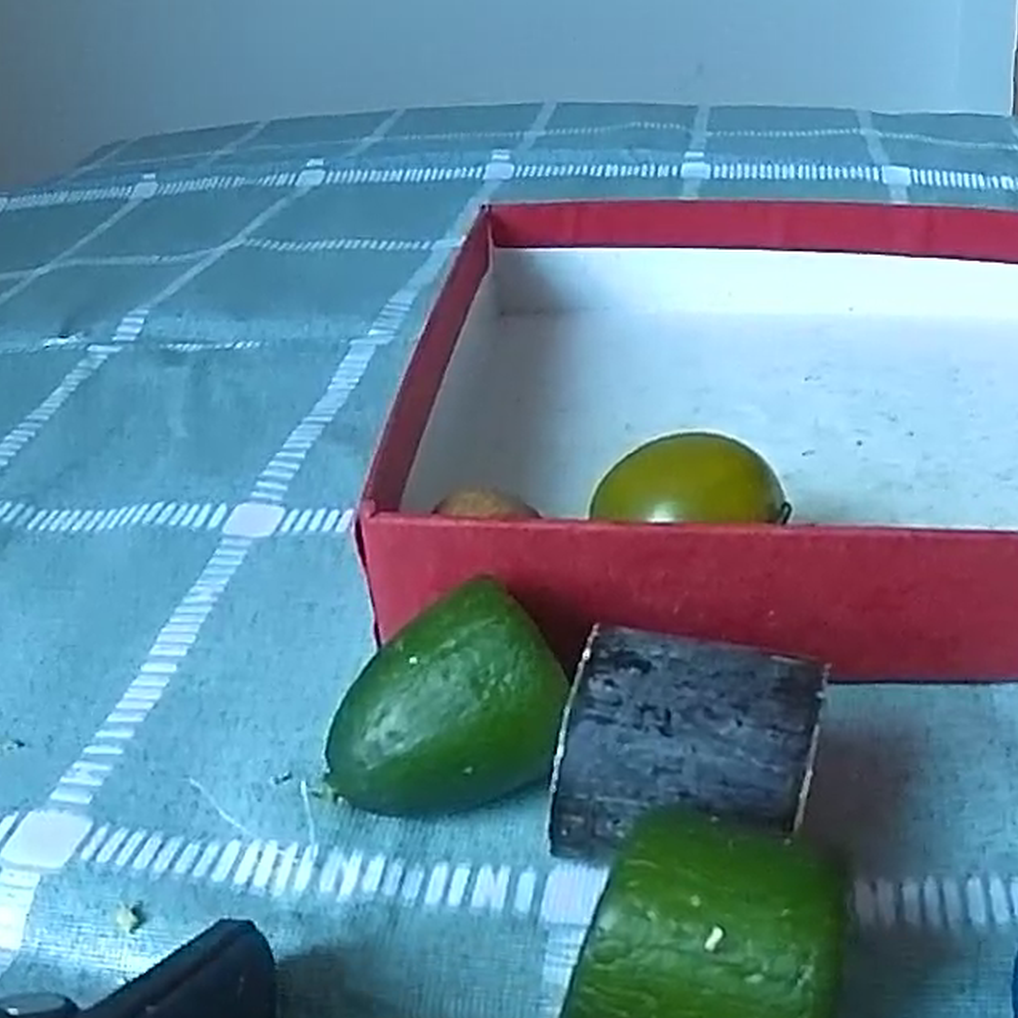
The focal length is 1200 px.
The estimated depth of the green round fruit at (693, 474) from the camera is 20.4 cm.
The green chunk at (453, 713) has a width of 4.0 cm.
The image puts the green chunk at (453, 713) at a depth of 17.2 cm.
